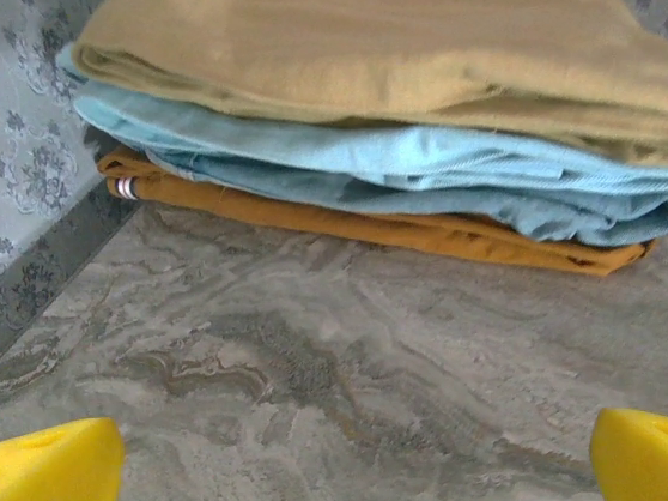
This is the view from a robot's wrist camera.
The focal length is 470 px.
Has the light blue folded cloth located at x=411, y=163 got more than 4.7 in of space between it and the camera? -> yes
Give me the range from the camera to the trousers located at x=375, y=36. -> Looks like 0.260 m.
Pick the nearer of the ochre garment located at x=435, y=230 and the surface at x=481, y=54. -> The surface at x=481, y=54 is nearer.
